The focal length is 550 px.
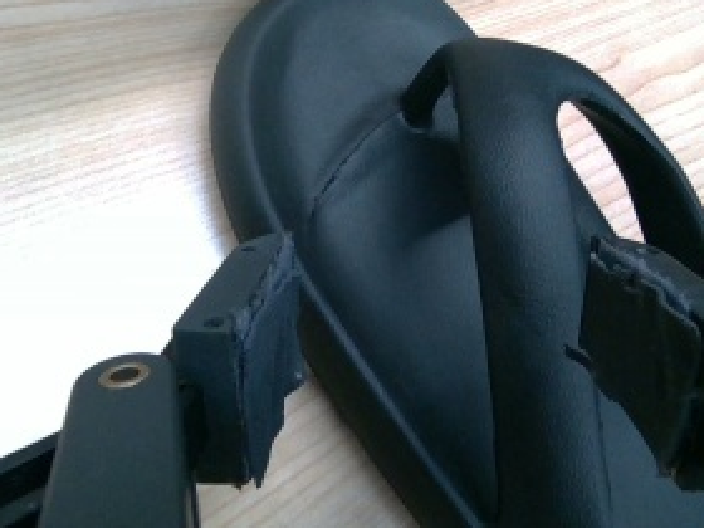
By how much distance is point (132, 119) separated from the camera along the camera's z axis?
0.164 metres

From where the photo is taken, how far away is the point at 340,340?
0.143 m

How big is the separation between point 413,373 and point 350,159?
0.066 metres

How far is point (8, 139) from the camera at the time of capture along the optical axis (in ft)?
0.499

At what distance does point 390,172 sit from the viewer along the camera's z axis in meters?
0.169

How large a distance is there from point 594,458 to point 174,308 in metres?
0.113

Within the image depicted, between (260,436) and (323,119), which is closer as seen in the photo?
(260,436)

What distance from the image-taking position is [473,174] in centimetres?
13.1

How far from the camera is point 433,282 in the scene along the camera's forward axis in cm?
16.1

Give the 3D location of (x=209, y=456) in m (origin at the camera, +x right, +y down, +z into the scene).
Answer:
(-0.020, 0.027, 0.078)

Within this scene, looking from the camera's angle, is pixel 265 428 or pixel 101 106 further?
pixel 101 106

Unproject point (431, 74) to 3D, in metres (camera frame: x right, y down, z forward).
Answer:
(0.024, -0.056, 0.161)

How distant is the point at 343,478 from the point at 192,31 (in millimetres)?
146

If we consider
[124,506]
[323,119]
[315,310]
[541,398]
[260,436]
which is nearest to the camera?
[124,506]

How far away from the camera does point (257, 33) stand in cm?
16.4

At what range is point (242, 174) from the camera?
0.151 meters

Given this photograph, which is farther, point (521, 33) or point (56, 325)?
point (521, 33)

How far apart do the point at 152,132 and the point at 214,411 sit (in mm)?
114

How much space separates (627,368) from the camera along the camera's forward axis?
87 millimetres

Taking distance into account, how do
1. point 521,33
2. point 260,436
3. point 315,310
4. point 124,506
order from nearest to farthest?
point 124,506 → point 260,436 → point 315,310 → point 521,33

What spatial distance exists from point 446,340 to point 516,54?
0.266 ft

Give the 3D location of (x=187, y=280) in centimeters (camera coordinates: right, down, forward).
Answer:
(-4.6, 0.5, 15.5)

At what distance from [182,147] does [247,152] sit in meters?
0.027
